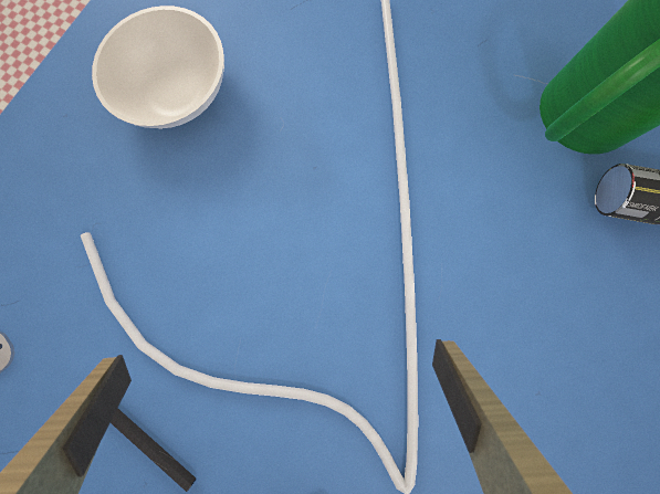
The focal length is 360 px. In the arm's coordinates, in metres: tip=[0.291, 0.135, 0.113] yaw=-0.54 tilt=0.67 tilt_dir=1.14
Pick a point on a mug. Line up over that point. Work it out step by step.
Mug: pixel (603, 61)
Where the gripper would land if lowered straight down: (309, 332)
Gap right in the image ≈ 0.169 m
Gap up in the image ≈ 0.140 m
Image right, in the arm's axes = (cos(yaw), sin(yaw)) = (cos(-0.54), sin(-0.54)) = (0.858, -0.514)
Image up, in the arm's axes = (-sin(yaw), cos(yaw)) = (0.514, 0.858)
Move = gap right × image right + gap up × image up = 0.169 × (0.858, -0.514) + 0.140 × (0.514, 0.858) = (0.217, 0.033) m
Goal = tip + move = (0.291, 0.135) + (0.217, 0.033) = (0.508, 0.168) m
Length of the move = √(0.217² + 0.033²) = 0.219 m
Lined up before moving (within 0.02 m)? 0.219 ≥ 0.02, so no
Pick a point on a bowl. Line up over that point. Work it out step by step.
Bowl: pixel (158, 67)
Where the gripper would land if lowered straight down: (309, 332)
Gap right in the image ≈ -0.107 m
Gap up in the image ≈ 0.198 m
Image right, in the arm's axes = (cos(yaw), sin(yaw)) = (cos(-0.54), sin(-0.54)) = (0.858, -0.514)
Image up, in the arm's axes = (-sin(yaw), cos(yaw)) = (0.514, 0.858)
Move = gap right × image right + gap up × image up = -0.107 × (0.858, -0.514) + 0.198 × (0.514, 0.858) = (0.010, 0.225) m
Goal = tip + move = (0.291, 0.135) + (0.010, 0.225) = (0.301, 0.360) m
Length of the move = √(0.010² + 0.225²) = 0.225 m
Lined up before moving (within 0.02 m)? 0.225 ≥ 0.02, so no
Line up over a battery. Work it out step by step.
Battery: pixel (637, 195)
Where the gripper would land if lowered straight down: (309, 332)
Gap right in the image ≈ 0.196 m
Gap up in the image ≈ 0.072 m
Image right, in the arm's axes = (cos(yaw), sin(yaw)) = (cos(-0.54), sin(-0.54)) = (0.858, -0.514)
Image up, in the arm's axes = (-sin(yaw), cos(yaw)) = (0.514, 0.858)
Move = gap right × image right + gap up × image up = 0.196 × (0.858, -0.514) + 0.072 × (0.514, 0.858) = (0.205, -0.039) m
Goal = tip + move = (0.291, 0.135) + (0.205, -0.039) = (0.496, 0.096) m
Length of the move = √(0.205² + (-0.039)²) = 0.209 m
Lined up before moving (within 0.02 m)? 0.209 ≥ 0.02, so no
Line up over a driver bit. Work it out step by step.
Driver bit: pixel (153, 450)
Where the gripper would land if lowered straight down: (309, 332)
Gap right in the image ≈ -0.096 m
Gap up in the image ≈ -0.064 m
Image right, in the arm's axes = (cos(yaw), sin(yaw)) = (cos(-0.54), sin(-0.54)) = (0.858, -0.514)
Image up, in the arm's axes = (-sin(yaw), cos(yaw)) = (0.514, 0.858)
Move = gap right × image right + gap up × image up = -0.096 × (0.858, -0.514) + (-0.064) × (0.514, 0.858) = (-0.115, -0.006) m
Goal = tip + move = (0.291, 0.135) + (-0.115, -0.006) = (0.176, 0.129) m
Length of the move = √((-0.115)² + (-0.006)²) = 0.115 m
Lined up before moving (within 0.02 m)? 0.115 ≥ 0.02, so no
